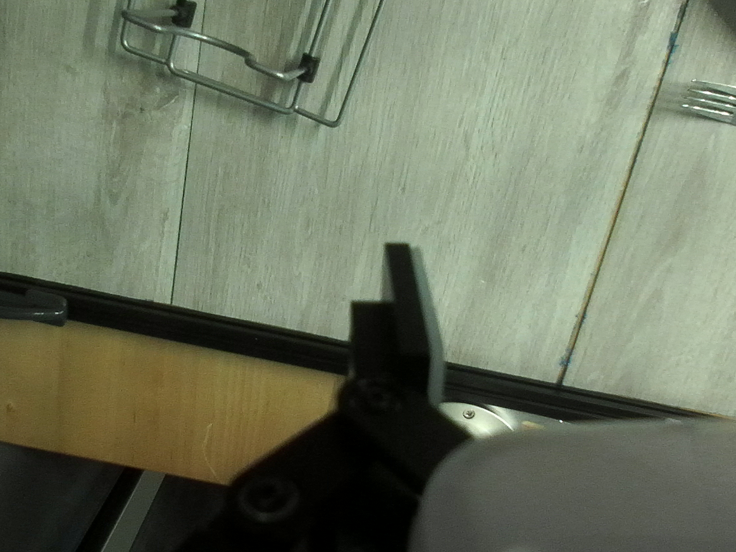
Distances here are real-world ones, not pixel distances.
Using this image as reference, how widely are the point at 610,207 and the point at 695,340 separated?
4.96 inches

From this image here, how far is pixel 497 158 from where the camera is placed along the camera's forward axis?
48.3cm

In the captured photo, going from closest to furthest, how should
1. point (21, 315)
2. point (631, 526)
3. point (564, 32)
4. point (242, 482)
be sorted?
point (631, 526)
point (242, 482)
point (564, 32)
point (21, 315)

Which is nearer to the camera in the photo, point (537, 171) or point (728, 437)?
point (728, 437)

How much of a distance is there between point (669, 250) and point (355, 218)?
227 mm

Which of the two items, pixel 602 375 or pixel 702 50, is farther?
pixel 602 375

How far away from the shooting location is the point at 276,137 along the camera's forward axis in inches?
19.01

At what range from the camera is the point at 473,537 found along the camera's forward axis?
71 millimetres

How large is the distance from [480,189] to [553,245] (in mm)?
68

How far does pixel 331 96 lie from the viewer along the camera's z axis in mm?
472

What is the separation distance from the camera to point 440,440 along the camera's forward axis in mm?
97

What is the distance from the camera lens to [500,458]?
0.078 m

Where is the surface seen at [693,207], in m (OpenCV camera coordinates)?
(0.228, -0.048, 0.490)

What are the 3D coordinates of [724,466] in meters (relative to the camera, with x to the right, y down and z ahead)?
(0.039, 0.021, 0.077)

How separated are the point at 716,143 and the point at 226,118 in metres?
0.338

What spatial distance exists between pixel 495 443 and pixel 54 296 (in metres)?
0.502

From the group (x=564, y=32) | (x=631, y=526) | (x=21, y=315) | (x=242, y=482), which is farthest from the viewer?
(x=21, y=315)

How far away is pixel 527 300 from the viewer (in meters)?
0.517

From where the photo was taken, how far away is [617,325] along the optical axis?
1.711 ft

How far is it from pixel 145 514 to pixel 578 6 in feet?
2.255

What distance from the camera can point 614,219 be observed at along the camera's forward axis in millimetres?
495

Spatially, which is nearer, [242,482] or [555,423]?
[242,482]

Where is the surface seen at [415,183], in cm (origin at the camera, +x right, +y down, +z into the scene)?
(3.4, -6.6, 49.1)
